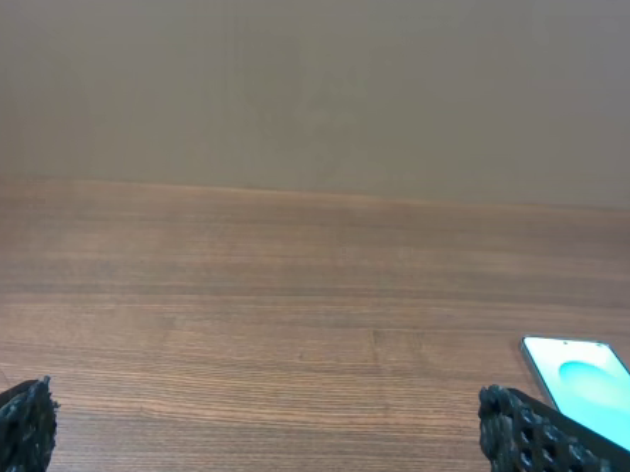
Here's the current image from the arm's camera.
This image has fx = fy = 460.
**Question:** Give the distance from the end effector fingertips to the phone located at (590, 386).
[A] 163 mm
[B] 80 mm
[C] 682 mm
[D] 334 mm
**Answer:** [D]

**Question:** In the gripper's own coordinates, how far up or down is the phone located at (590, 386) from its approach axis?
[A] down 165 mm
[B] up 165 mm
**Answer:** [A]

